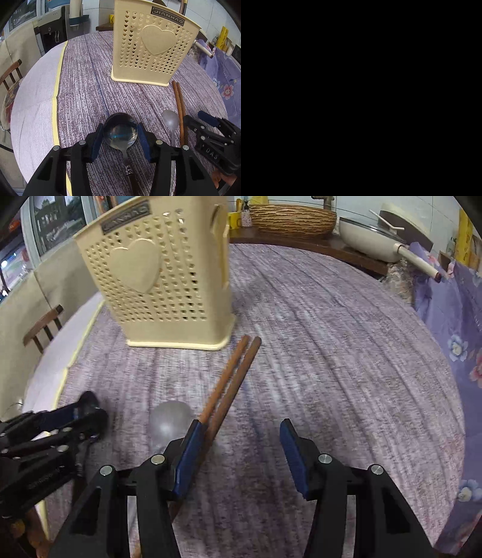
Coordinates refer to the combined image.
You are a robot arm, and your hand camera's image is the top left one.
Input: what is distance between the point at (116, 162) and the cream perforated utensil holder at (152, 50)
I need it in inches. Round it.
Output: 7 inches
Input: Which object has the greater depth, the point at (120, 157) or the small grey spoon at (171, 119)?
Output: the small grey spoon at (171, 119)
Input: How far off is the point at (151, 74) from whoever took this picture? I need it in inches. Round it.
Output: 7 inches
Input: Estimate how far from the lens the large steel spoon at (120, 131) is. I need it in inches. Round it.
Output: 4 inches
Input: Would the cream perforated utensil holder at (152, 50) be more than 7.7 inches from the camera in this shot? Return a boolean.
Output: false
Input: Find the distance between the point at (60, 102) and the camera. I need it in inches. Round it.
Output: 6 inches
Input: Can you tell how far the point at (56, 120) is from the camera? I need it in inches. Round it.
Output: 5 inches
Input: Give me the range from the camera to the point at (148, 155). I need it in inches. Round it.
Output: 3 inches
